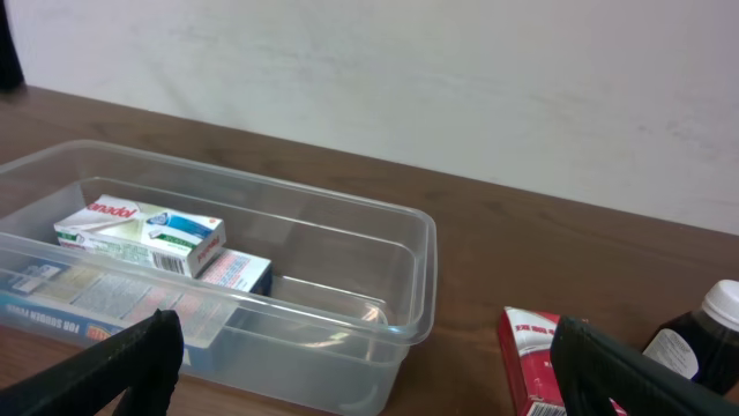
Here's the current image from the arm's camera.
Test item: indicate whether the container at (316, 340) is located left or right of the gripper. left
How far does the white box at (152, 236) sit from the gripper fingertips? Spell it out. two hundred fifty-three millimetres
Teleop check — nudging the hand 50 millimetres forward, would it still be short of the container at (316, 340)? yes
